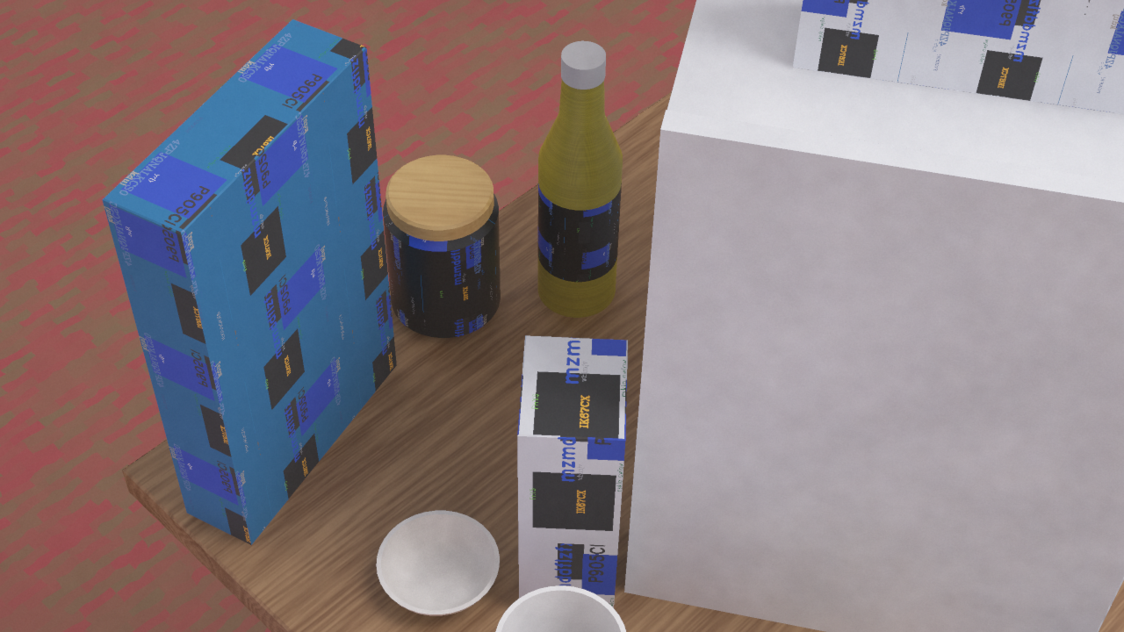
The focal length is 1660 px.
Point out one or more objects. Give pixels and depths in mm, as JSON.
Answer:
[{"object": "jar", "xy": [443, 246], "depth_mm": 1170}, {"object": "box", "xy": [261, 275], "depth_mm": 994}]

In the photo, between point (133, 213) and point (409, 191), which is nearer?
point (133, 213)

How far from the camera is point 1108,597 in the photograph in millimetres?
991

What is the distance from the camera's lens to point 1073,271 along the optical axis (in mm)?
804

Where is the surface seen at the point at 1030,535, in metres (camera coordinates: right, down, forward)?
(0.272, 0.127, 0.963)

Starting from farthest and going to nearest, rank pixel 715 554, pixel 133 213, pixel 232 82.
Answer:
pixel 715 554
pixel 232 82
pixel 133 213

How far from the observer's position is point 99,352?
243.1cm

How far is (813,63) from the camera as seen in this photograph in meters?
0.822

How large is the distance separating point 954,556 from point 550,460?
0.251 meters

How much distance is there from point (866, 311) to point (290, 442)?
43.7cm

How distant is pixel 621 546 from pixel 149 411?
1.383 metres

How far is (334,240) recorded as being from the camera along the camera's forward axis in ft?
3.484

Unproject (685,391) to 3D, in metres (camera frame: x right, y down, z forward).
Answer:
(0.069, 0.042, 0.935)

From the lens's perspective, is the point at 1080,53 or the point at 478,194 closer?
the point at 1080,53

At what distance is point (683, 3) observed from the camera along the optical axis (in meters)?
2.994

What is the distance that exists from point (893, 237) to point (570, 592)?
0.981 feet

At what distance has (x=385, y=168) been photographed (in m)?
2.698

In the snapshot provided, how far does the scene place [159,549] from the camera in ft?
7.238
